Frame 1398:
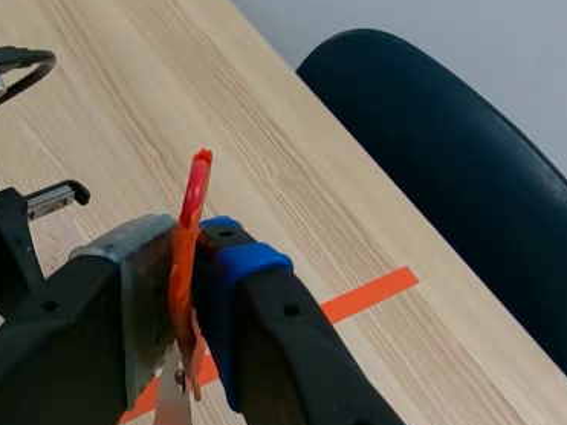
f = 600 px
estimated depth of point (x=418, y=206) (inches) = 25.7
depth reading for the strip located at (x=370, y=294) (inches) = 20.9
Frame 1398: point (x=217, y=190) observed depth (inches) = 22.0
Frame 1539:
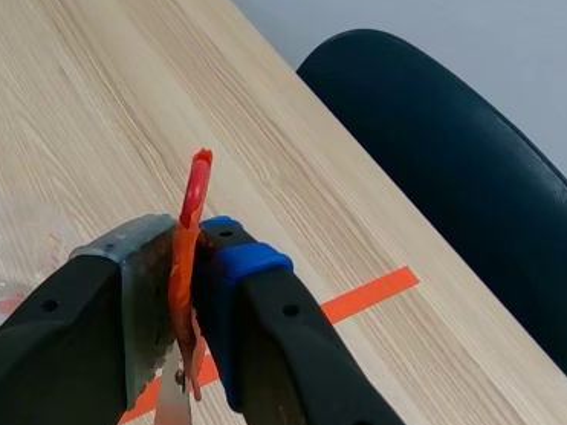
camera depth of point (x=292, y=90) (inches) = 27.1
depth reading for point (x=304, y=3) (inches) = 37.3
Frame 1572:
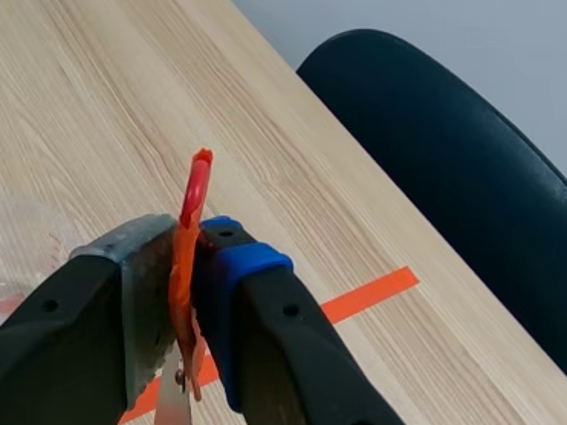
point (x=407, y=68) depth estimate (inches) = 26.3
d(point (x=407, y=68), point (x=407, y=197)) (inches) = 5.6
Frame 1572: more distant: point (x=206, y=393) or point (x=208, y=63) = point (x=208, y=63)
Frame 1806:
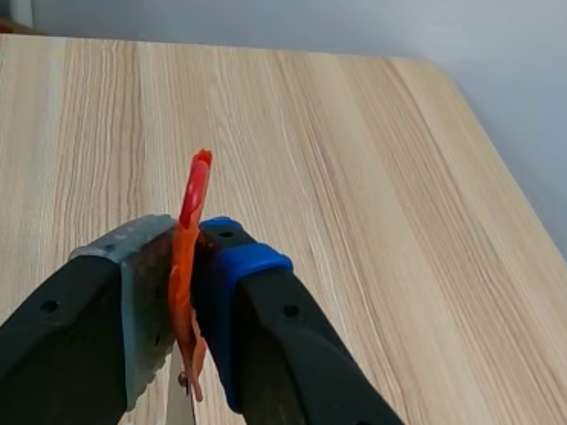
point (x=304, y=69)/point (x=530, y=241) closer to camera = point (x=530, y=241)
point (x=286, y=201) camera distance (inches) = 22.5
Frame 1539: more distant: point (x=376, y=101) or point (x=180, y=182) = point (x=376, y=101)
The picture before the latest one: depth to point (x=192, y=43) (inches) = 27.2
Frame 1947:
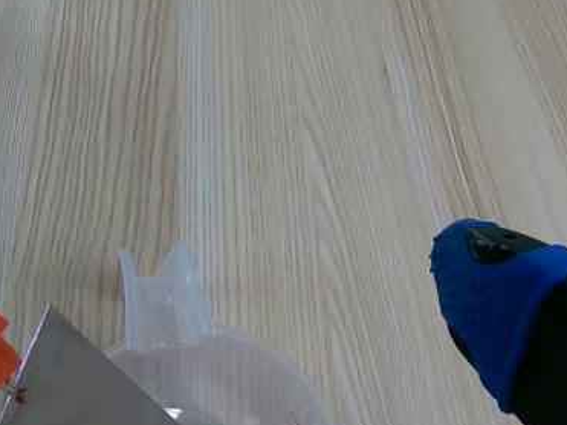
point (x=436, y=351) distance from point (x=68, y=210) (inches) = 8.1
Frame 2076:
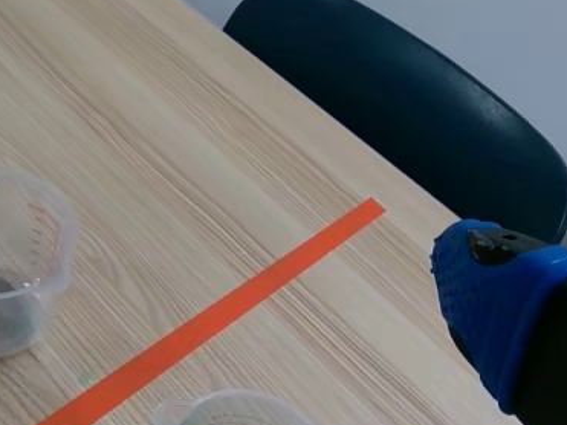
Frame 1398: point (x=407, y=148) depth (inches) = 25.9
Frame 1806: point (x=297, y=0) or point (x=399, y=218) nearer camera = point (x=399, y=218)
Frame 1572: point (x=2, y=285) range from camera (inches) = 16.9
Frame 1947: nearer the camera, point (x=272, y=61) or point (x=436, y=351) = point (x=436, y=351)
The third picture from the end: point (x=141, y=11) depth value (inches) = 34.8
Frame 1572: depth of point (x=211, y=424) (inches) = 16.3
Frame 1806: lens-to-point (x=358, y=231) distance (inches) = 22.2
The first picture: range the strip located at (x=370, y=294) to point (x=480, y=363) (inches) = 4.3
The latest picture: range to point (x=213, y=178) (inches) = 21.0
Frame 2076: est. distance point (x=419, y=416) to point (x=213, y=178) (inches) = 10.2
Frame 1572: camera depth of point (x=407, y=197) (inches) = 25.9
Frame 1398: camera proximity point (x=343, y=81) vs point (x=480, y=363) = point (x=480, y=363)
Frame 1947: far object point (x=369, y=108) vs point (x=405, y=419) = point (x=369, y=108)
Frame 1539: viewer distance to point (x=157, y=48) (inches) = 26.3
